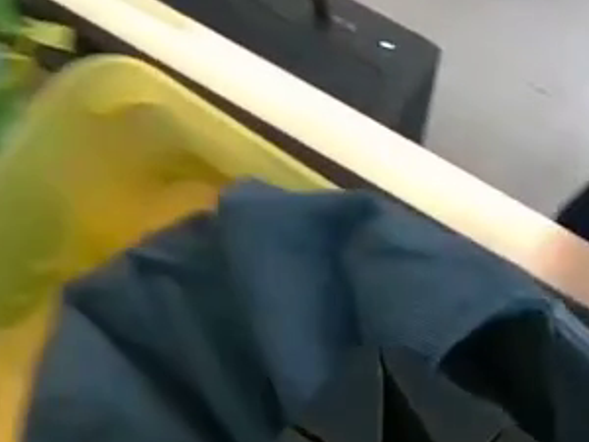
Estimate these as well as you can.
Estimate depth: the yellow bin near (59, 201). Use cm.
The depth is 19.6 centimetres.
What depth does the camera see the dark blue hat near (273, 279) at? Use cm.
The dark blue hat near (273, 279) sits about 15.1 centimetres away.
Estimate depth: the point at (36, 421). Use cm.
The point at (36, 421) sits about 17.7 centimetres away.
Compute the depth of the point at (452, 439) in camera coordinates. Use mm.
About 68 millimetres from the camera.
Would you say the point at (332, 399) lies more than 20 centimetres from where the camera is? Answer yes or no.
No
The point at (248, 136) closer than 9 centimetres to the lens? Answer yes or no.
No
